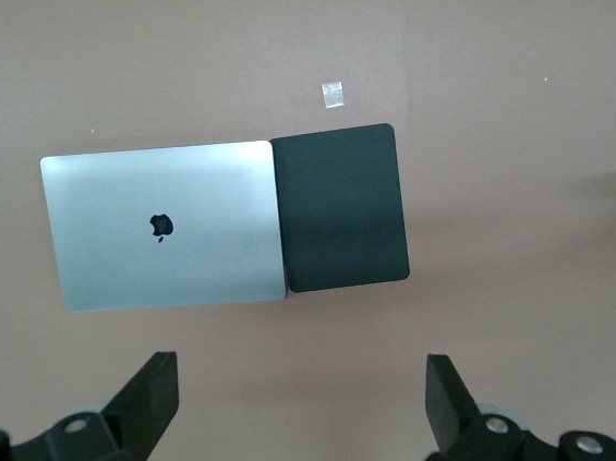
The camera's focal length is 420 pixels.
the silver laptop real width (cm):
20.6
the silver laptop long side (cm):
29.8
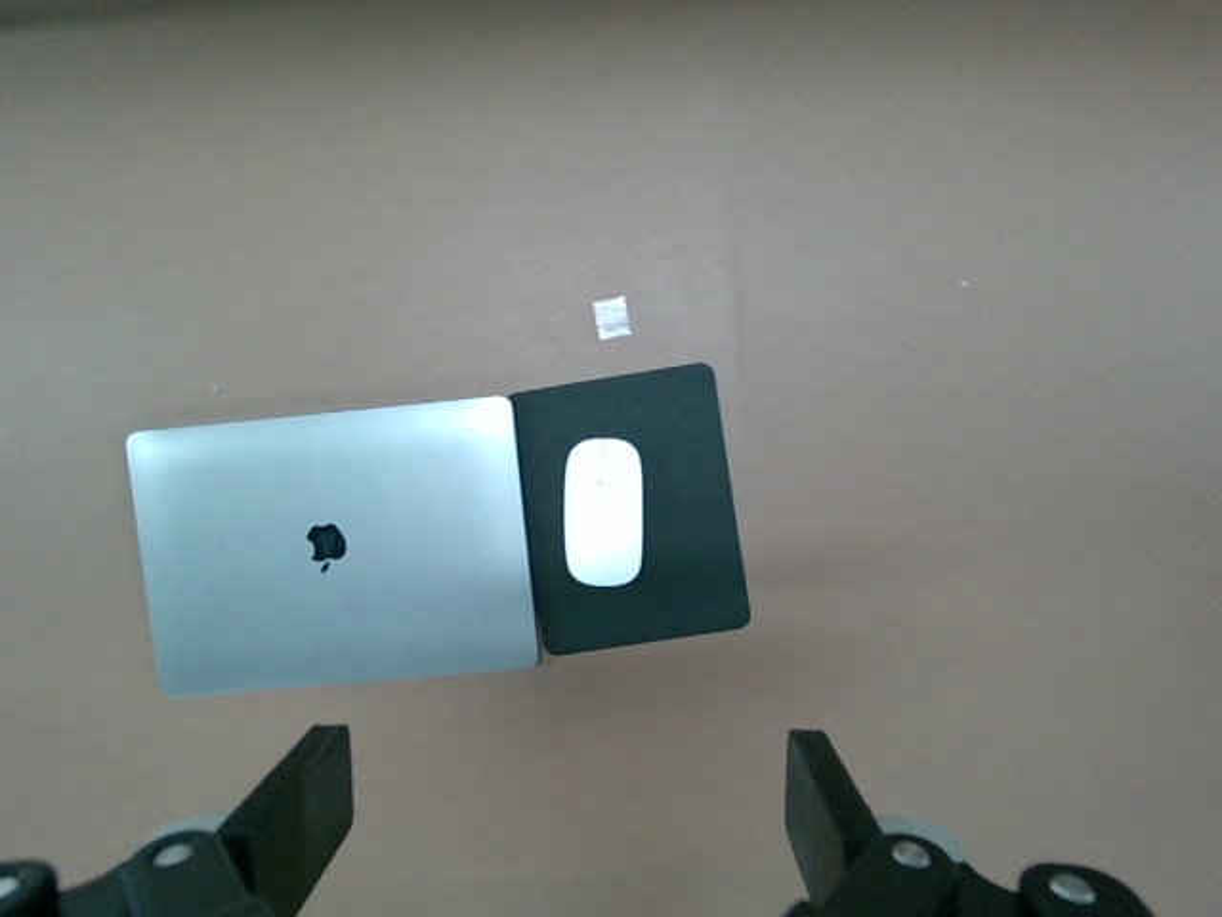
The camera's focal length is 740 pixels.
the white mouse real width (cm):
6.0
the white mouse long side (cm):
11.3
